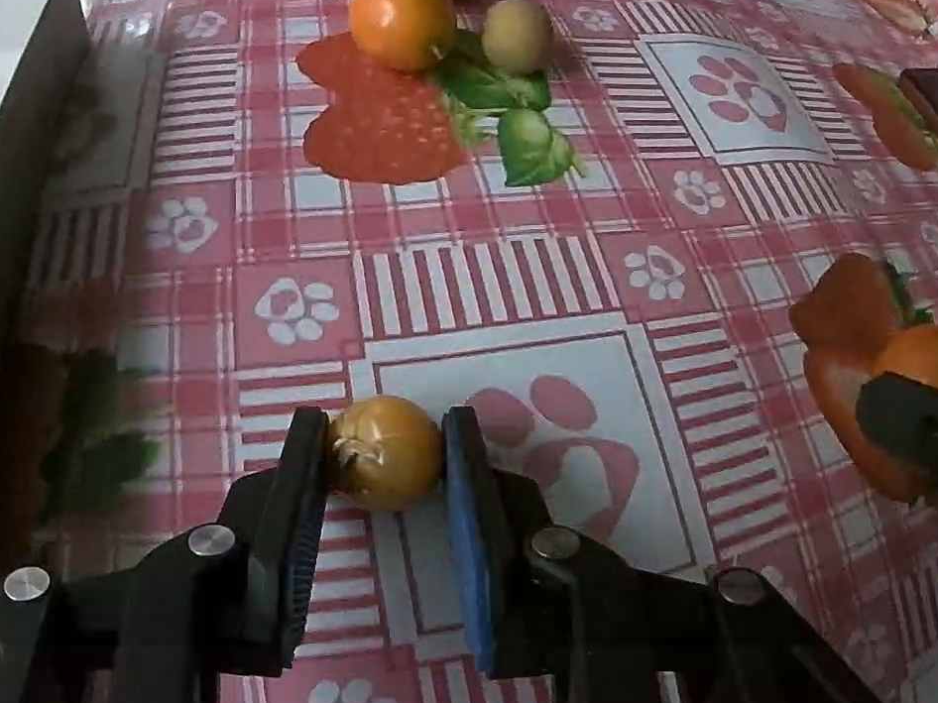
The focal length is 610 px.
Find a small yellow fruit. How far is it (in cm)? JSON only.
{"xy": [386, 452], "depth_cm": 10.8}
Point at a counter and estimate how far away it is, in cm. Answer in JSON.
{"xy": [728, 224], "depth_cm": 17.2}
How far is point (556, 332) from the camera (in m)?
0.15
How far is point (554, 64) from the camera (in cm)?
20.8
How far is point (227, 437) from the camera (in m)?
0.13
